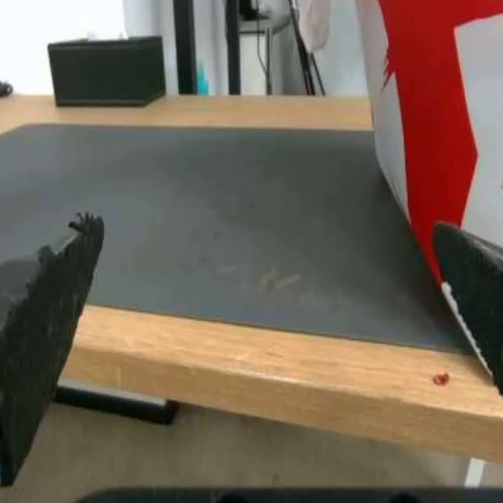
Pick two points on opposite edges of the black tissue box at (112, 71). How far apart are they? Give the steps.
True size ≈ 22.8 cm
Edge pixels: (51, 75), (163, 69)
Apparent size = √((163 - 51)² + (75 - 69)²) = 112 px
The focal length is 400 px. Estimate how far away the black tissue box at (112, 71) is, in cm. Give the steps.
Depth = focal length · true size / apparent size = 400 · 22.8 / 112 = 81.4 cm
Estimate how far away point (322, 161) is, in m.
0.49
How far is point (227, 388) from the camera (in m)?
0.24
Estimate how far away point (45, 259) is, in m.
0.10
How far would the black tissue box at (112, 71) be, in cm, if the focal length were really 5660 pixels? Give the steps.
Depth = focal length · true size / apparent size = 5660 · 22.8 / 112 = 1152.2 cm
